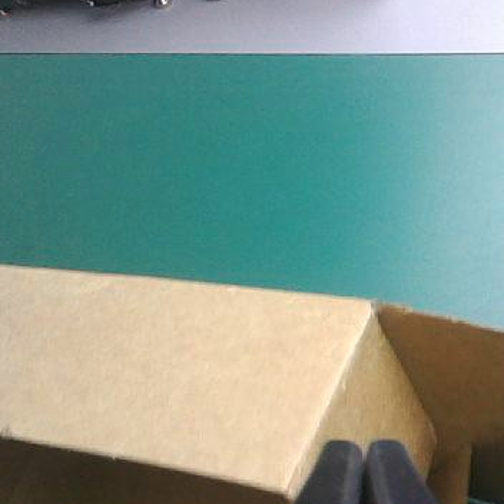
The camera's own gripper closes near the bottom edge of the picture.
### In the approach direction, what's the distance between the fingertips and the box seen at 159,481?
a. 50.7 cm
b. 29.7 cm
b

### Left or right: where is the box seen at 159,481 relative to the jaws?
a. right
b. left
b

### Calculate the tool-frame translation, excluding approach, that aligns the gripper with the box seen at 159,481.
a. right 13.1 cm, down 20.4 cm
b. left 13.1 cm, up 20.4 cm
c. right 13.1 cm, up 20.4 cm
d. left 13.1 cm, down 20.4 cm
d

